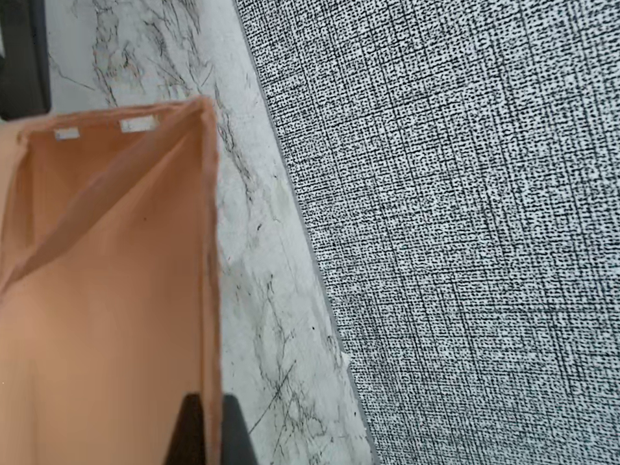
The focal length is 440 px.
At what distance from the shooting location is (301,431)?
40.2 cm

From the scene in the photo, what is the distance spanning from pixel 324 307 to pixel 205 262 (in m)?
0.381

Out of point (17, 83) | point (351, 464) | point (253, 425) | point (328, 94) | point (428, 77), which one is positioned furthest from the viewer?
point (351, 464)

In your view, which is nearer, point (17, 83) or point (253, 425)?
point (17, 83)

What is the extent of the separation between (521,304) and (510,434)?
0.130 m

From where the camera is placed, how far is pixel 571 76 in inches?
14.33

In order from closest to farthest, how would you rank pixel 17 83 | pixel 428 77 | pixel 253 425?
pixel 17 83
pixel 253 425
pixel 428 77

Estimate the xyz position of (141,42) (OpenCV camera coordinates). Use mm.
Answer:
(-120, -127, 283)

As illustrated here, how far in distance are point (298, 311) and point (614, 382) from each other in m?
0.257

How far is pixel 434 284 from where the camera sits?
0.467 metres

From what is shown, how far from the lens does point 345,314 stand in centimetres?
50.9

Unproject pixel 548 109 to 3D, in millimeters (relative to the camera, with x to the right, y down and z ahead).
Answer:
(178, -92, 377)

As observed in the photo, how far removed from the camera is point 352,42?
40.8cm

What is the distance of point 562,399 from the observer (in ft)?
1.512

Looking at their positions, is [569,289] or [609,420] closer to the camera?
[569,289]

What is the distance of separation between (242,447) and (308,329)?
1.155ft

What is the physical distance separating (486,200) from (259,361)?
23.5 centimetres

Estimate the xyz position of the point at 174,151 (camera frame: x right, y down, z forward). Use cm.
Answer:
(-3.4, -1.9, 10.2)

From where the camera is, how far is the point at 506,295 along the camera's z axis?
446 millimetres

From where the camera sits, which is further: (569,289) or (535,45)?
(569,289)

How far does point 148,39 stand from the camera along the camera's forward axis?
28.9cm

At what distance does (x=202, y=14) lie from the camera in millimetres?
345

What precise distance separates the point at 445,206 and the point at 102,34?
326mm
